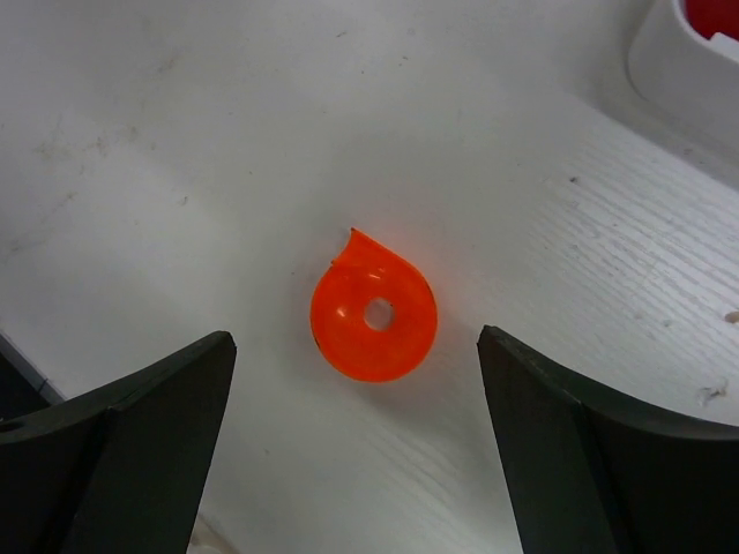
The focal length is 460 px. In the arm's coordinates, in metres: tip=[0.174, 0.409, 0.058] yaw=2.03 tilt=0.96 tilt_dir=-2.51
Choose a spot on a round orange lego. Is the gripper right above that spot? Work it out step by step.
Round orange lego: pixel (373, 321)
Where the gripper would land: (375, 335)
Gap right in the image ≈ -0.001 m
Gap up in the image ≈ 0.005 m
Image right, in the arm's axes = (cos(yaw), sin(yaw)) = (cos(2.03), sin(2.03)) = (-0.443, 0.896)
Image up, in the arm's axes = (-sin(yaw), cos(yaw)) = (-0.896, -0.443)
Move = gap right × image right + gap up × image up = -0.001 × (-0.443, 0.896) + 0.005 × (-0.896, -0.443) = (-0.004, -0.003) m
New position = tip + move = (0.174, 0.409) + (-0.004, -0.003) = (0.170, 0.406) m
Distance to move = √((-0.004)² + (-0.003)²) = 0.005 m
Lined up (within 0.02 m)? 0.005 < 0.02, so yes
